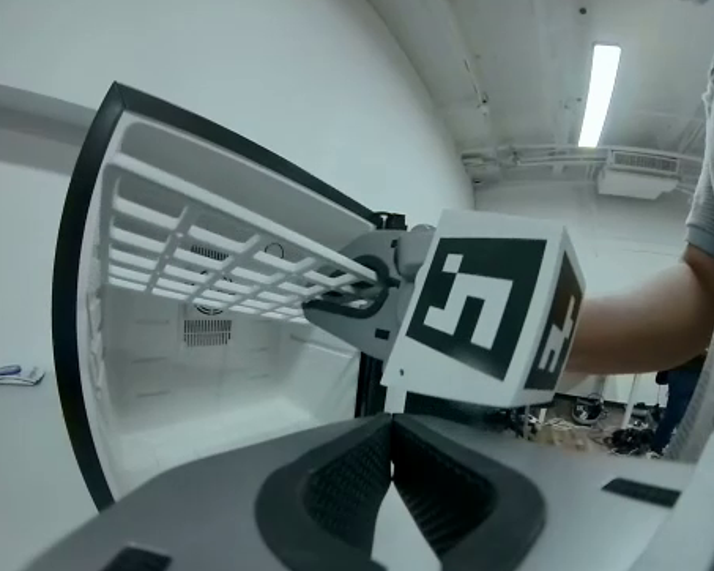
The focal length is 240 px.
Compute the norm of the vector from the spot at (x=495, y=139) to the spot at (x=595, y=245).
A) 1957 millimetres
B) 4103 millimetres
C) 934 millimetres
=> A) 1957 millimetres
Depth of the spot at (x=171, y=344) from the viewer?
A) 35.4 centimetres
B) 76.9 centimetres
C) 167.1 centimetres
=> A) 35.4 centimetres
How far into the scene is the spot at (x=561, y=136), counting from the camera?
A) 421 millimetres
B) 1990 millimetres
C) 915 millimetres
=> B) 1990 millimetres
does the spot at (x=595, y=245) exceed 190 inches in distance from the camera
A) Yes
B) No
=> B) No
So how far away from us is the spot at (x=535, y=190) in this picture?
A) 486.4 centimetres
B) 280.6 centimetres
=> B) 280.6 centimetres
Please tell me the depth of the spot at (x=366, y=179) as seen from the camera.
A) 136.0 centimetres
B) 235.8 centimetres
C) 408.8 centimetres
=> A) 136.0 centimetres
